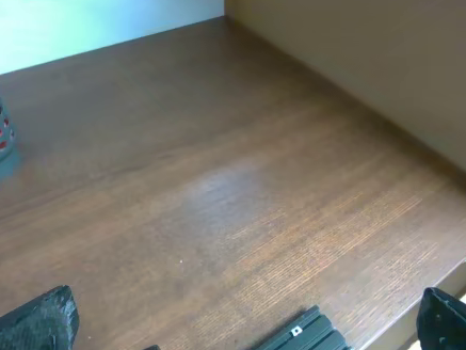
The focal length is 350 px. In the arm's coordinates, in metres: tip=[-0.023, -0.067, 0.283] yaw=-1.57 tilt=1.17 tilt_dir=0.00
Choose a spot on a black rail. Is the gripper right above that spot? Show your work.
Black rail: pixel (290, 344)
Where the gripper would land: below the image
Gap right in the image: about 0.047 m
Gap up in the image: about 0.075 m
Image right, in the arm's axes = (cos(yaw), sin(yaw)) = (cos(-1.57), sin(-1.57)) = (0.001, -1.000)
Image up, in the arm's axes = (-sin(yaw), cos(yaw)) = (1.000, 0.001)
Move = gap right * image right + gap up * image up = 0.047 * (0.001, -1.000) + 0.075 * (1.000, 0.001) = (0.075, -0.047) m
Target = tip + move = (-0.023, -0.067) + (0.075, -0.047) = (0.052, -0.114) m
Length of the move = sqrt(0.075^2 + (-0.047)^2) = 0.089 m
Lined up (within 0.02 m)? 0.089 >= 0.02, so no
